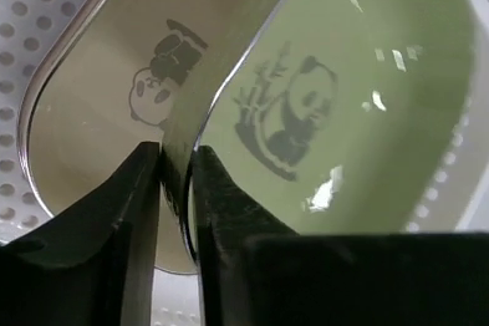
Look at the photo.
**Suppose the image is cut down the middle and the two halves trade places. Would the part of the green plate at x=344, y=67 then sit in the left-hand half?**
yes

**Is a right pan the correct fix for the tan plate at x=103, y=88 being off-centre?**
no

